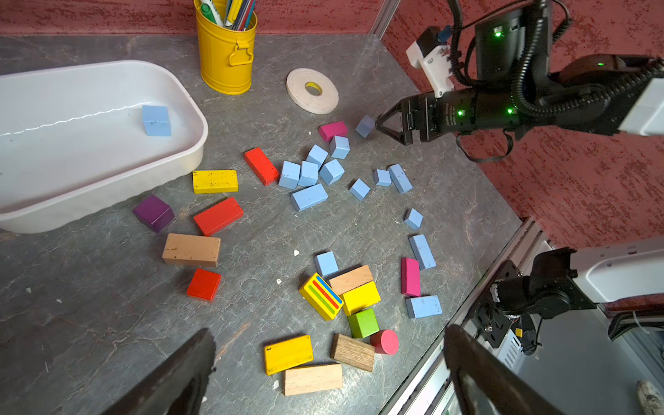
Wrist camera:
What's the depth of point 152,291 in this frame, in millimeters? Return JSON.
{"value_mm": 279}
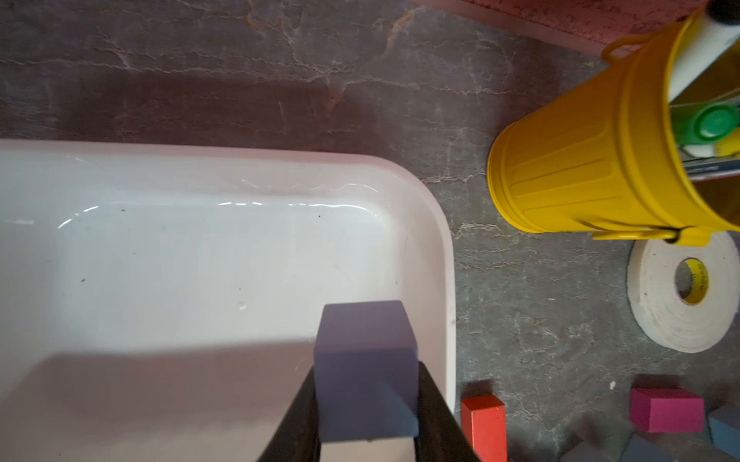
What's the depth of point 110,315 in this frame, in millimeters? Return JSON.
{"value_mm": 164}
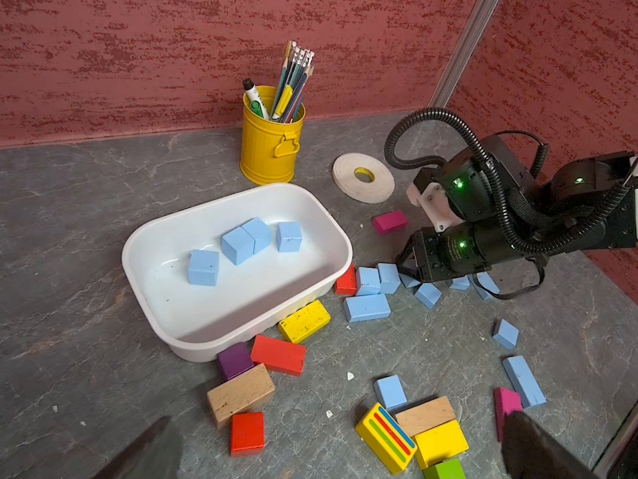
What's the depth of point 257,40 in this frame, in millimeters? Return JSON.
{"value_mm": 557}
